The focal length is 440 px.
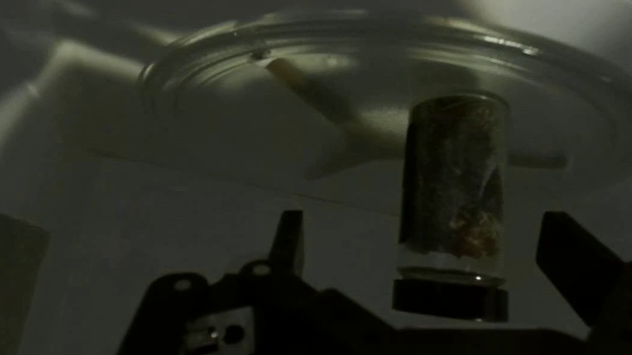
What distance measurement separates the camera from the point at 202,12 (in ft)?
0.512

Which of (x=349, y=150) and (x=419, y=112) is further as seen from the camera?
(x=349, y=150)

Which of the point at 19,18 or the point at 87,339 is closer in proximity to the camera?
the point at 19,18

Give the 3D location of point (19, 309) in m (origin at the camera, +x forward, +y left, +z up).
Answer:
(0.235, 0.153, -0.069)

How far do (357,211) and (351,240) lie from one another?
0.101 feet

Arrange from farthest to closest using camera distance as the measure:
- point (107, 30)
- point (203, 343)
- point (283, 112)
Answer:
point (283, 112) → point (107, 30) → point (203, 343)

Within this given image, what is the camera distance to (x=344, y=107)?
0.717ft

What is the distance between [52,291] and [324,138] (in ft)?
0.704

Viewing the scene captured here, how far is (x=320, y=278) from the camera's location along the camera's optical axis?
0.441 metres

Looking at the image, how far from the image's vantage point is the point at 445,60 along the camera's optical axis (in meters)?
0.163

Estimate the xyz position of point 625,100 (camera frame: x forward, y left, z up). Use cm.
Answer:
(17.7, -12.8, 3.2)

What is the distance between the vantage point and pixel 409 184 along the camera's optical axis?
0.187 metres

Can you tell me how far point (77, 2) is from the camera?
159 mm

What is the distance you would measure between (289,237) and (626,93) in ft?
0.480

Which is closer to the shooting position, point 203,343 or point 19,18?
point 203,343

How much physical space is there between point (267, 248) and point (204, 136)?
16.6 centimetres

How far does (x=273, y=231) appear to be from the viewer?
424 mm

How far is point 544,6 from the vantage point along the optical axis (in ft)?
0.426

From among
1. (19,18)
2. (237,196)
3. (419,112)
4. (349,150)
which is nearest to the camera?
(19,18)

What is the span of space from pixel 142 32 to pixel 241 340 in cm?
12.4

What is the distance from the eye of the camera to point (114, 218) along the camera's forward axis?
373 millimetres

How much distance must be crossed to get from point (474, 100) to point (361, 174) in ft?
0.519

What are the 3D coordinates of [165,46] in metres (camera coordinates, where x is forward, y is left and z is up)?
(0.181, 0.061, 0.053)
